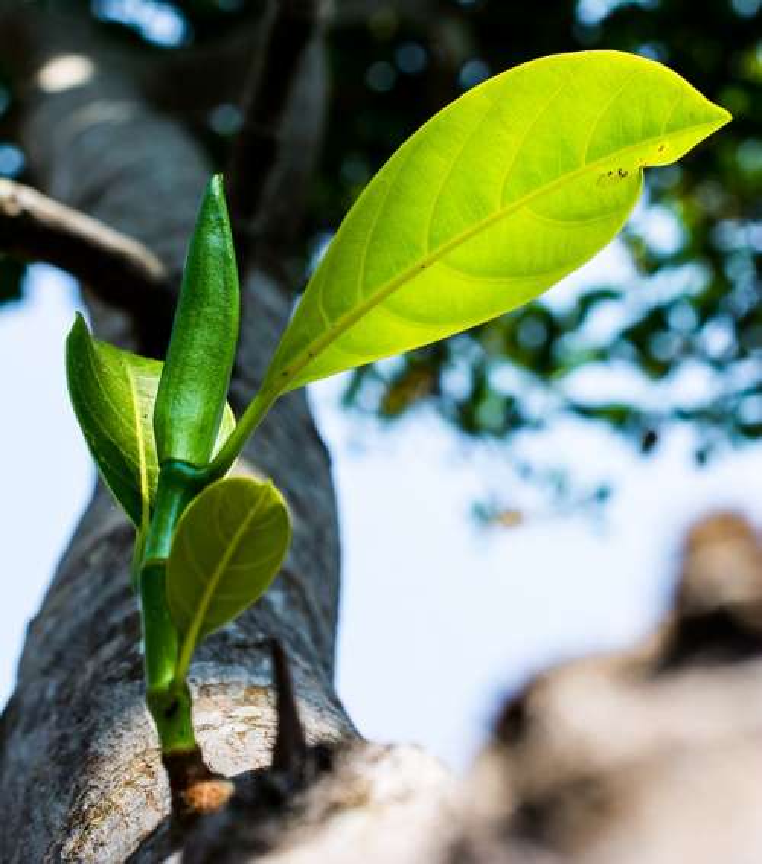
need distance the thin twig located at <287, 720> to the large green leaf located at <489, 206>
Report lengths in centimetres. 14.8 cm
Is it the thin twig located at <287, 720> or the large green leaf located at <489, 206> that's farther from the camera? The large green leaf
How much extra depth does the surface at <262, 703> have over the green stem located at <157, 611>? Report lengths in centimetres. 7.0 cm
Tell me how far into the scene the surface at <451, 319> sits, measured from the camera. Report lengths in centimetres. 44.3 cm
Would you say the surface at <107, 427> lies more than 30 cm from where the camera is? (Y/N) Y
